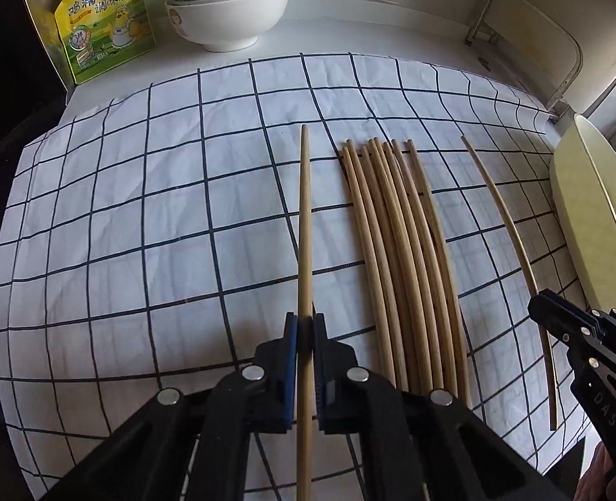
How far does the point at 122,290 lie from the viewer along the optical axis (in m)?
0.138

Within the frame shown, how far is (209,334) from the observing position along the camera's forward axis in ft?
0.446

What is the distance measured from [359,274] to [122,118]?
0.768ft

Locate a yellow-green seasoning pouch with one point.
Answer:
(100,22)

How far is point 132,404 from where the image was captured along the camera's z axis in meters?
0.114

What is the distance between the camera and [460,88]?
230 millimetres

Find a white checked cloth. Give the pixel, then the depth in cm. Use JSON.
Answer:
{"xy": [127, 221], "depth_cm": 15.4}

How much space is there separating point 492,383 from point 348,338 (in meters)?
0.114

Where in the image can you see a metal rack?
[526, 45]

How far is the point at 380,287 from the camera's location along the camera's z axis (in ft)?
0.498

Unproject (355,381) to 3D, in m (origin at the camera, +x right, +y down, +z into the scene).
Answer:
(0.014, 0.037, 0.071)

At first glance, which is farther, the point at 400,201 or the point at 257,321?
the point at 400,201

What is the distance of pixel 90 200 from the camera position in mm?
155

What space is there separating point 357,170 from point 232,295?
115 millimetres

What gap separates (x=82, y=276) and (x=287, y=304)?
143 millimetres

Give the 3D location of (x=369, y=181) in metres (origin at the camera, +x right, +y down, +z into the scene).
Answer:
(0.043, -0.048, 0.180)

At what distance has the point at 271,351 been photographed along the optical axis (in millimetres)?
89

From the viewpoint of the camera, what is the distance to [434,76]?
0.726ft

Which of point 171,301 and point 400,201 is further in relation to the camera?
point 400,201

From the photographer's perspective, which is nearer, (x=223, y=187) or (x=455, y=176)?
(x=223, y=187)
